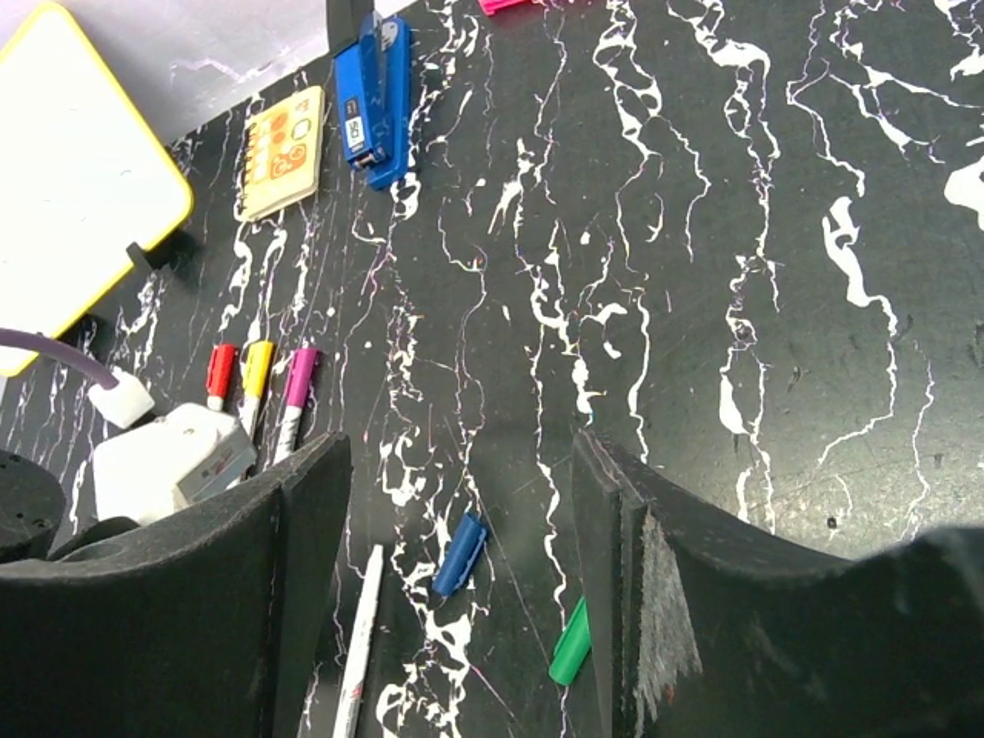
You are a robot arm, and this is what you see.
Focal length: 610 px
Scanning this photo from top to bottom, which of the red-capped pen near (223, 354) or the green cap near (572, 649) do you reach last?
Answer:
the green cap
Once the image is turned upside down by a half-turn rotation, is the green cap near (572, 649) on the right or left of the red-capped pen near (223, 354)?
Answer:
left
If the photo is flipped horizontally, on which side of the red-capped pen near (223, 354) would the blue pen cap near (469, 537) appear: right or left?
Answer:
left
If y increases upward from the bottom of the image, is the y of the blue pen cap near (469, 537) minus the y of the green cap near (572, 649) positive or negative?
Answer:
positive
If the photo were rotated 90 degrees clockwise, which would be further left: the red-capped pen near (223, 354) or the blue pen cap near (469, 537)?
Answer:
the blue pen cap
